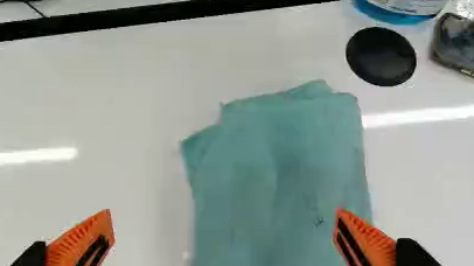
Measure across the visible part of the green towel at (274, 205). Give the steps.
Actual size ≈ 18.8 cm
Endpoints: (193, 207), (369, 203)
Size in the image = √((369 − 193)² + (207 − 203)²) = 176 px
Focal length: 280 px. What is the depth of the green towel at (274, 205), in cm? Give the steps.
Depth = focal length × actual size ÷ size in the image = 280 × 18.8 ÷ 176 = 29.9 cm
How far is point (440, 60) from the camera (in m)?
0.351
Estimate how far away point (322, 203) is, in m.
0.277
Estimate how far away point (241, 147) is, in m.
0.309
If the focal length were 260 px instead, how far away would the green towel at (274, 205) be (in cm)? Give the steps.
Depth = focal length × actual size ÷ size in the image = 260 × 18.8 ÷ 176 = 27.8 cm
